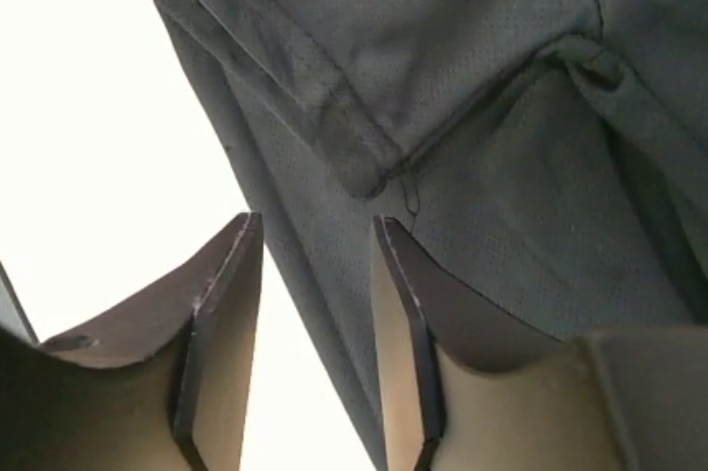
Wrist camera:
Question: how far from the black cloth at <514, 4> are the gripper tips right now
Answer: approx. 70 mm

